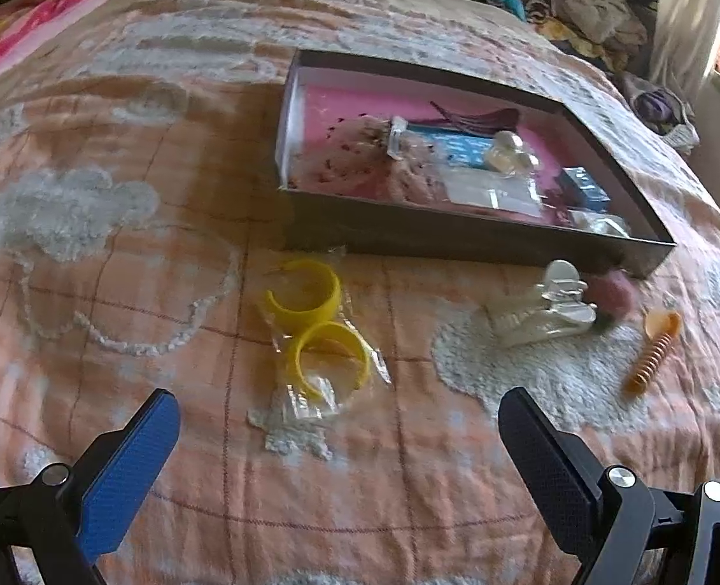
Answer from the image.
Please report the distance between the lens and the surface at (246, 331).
0.178m

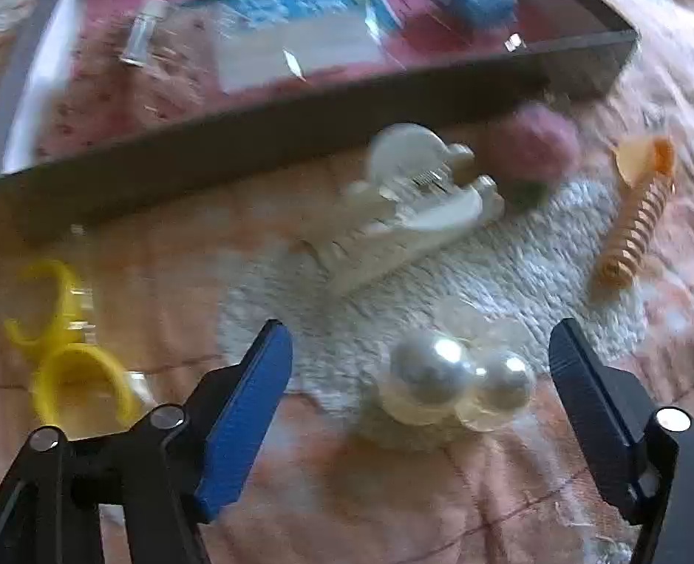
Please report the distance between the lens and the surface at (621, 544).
0.126m

